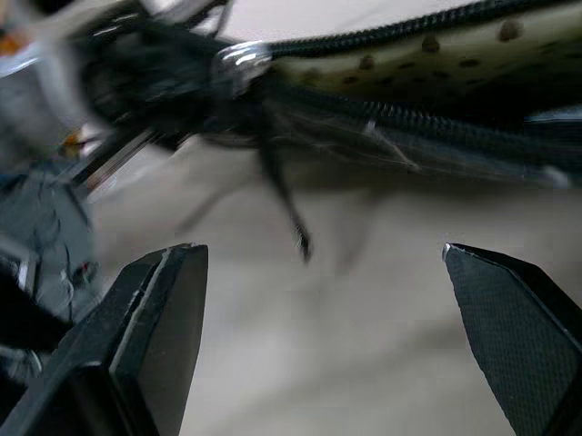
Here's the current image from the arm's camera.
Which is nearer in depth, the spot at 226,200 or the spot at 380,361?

The spot at 380,361.

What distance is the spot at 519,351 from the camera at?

Around 7.0 cm.

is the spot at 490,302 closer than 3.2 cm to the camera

No.

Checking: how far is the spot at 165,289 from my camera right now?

Around 6.7 cm.

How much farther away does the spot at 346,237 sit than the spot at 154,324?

Around 10.6 cm.

